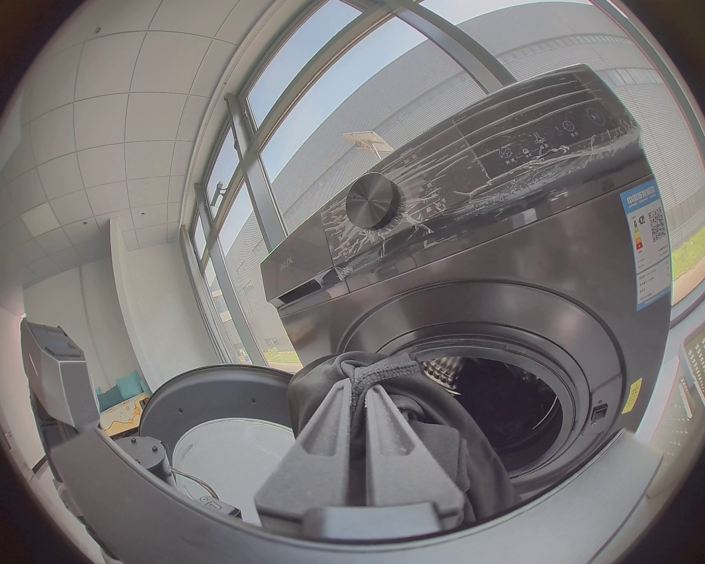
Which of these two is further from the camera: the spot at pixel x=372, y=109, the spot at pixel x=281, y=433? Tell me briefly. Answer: The spot at pixel x=372, y=109 is the farther one.
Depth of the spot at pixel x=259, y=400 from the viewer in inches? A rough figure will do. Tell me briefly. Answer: Roughly 10 in from the viewpoint.
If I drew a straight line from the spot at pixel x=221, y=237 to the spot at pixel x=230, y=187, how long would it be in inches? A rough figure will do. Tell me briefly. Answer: The distance is about 32 in.
